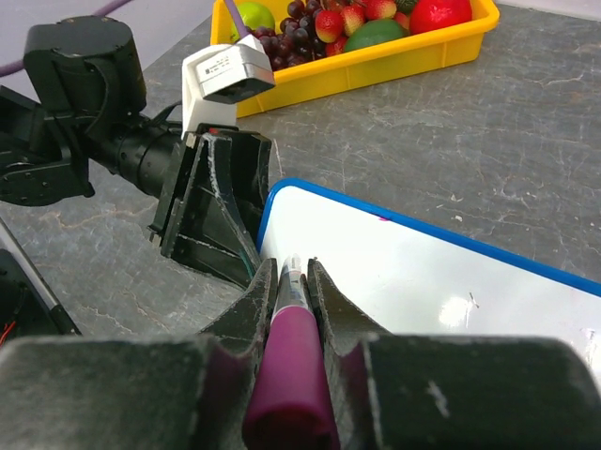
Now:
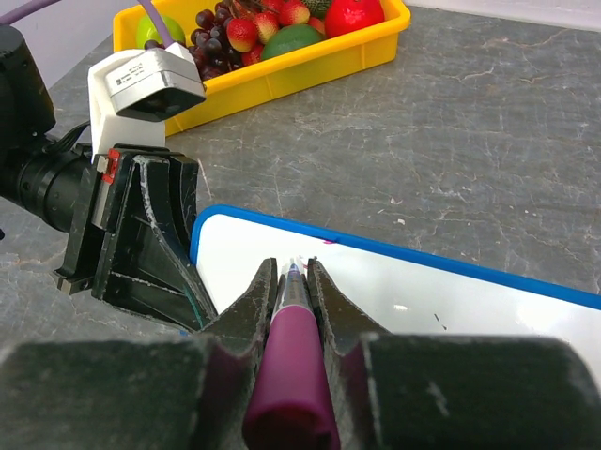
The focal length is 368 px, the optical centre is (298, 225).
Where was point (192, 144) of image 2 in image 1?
[270, 125]
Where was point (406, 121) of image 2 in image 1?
[478, 122]
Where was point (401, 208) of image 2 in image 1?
[460, 206]
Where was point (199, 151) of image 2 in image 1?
[276, 132]
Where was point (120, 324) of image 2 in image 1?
[192, 275]
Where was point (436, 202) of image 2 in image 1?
[497, 203]
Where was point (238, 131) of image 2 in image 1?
[314, 117]
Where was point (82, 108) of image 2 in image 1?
[177, 83]
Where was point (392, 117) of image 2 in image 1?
[464, 117]
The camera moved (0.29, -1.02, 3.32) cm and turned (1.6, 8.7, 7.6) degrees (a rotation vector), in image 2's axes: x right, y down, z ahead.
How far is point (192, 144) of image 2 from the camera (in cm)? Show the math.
Match in image 1: (270, 125)
Lens distortion: small
With the camera's turn undone = (270, 125) rotated by (-1.6, -8.7, -7.6) degrees = (201, 142)
Parallax in x = 201 − 192 = 9 px, too small to triangulate
Depth ≈ 47.0 cm
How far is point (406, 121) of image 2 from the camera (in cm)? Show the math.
Match in image 1: (478, 122)
Lens distortion: small
With the camera's turn undone = (478, 122) rotated by (-1.6, -8.7, -7.6) degrees = (399, 121)
Parallax in x = 399 − 406 = -7 px, too small to triangulate
Depth ≈ 43.0 cm
